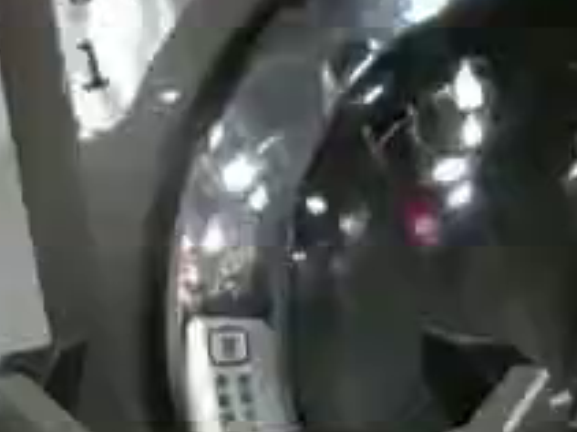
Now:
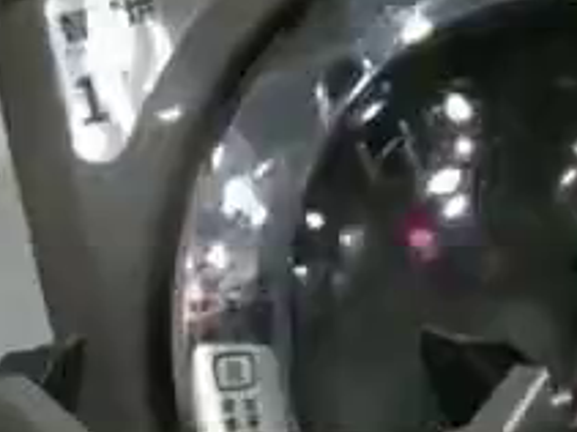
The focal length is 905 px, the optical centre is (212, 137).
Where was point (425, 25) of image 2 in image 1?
[437, 3]
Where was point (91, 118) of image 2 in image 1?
[91, 84]
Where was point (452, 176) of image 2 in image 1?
[457, 163]
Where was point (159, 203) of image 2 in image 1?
[157, 181]
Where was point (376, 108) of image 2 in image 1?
[380, 89]
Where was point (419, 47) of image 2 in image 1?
[430, 25]
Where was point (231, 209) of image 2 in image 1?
[229, 189]
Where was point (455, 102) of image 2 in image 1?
[463, 86]
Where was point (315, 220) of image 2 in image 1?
[317, 204]
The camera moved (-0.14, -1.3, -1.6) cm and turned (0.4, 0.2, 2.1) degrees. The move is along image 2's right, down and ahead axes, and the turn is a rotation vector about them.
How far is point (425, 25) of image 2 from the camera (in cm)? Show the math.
In image 1: (437, 3)
Lens distortion: small
With the camera's turn undone = (437, 3) rotated by (-0.4, -0.2, -2.1) degrees = (428, 1)
Shift in y = 1 - 25 = -24 px
Pixels from centre = 1 - 137 = -136 px
Depth = (focal length · move down - pixels from centre · move ahead) / shift = (905 · (-1.3) - (-136) · (-1.6)) / (-24) = (-1176.5 - 217.6) / (-24) = -1394.1 / (-24) = 58.1 cm
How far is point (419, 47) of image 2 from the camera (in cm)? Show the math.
In image 1: (430, 25)
Lens distortion: small
With the camera's turn undone = (430, 25) rotated by (-0.4, -0.2, -2.1) degrees = (422, 24)
Shift in y = 24 - 47 = -23 px
Pixels from centre = 24 - 137 = -113 px
Depth = (focal length · move down - pixels from centre · move ahead) / shift = (905 · (-1.3) - (-113) · (-1.6)) / (-23) = (-1176.5 - 180.8) / (-23) = -1357.3 / (-23) = 59.0 cm
